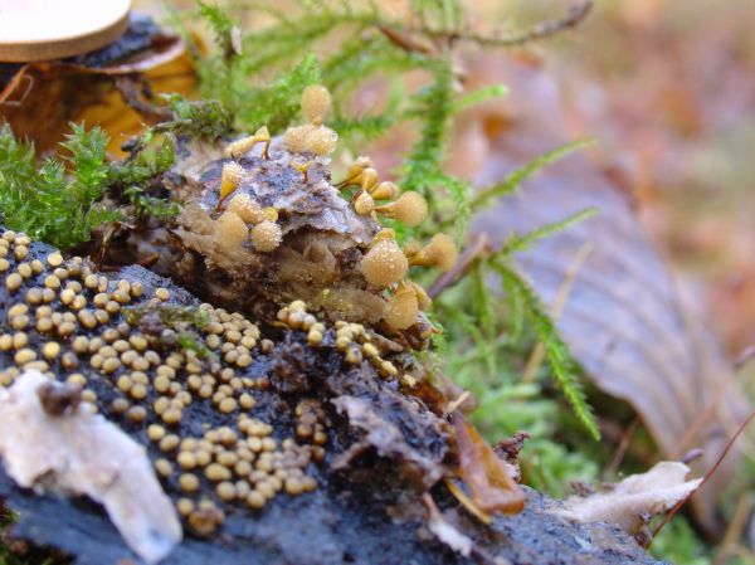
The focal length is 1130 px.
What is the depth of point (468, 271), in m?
0.092
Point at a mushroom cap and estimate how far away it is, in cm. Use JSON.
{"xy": [384, 263], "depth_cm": 6.7}
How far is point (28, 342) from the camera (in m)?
0.062
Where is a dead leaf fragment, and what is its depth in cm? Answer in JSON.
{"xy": [634, 497], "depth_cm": 7.4}
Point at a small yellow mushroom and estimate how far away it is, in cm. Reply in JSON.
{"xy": [405, 209], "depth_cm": 7.3}
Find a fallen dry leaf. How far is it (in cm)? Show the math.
Location: (608, 281)
Edges: (480, 66), (714, 526)
Apparent size = sqrt((714 - 480)^2 + (526 - 66)^2) = 516 px
Real size: about 5.2 cm
Distance = focal length * real size / apparent size = 1130 * 5.2 / 516 = 11.4 cm
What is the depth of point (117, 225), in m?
0.073
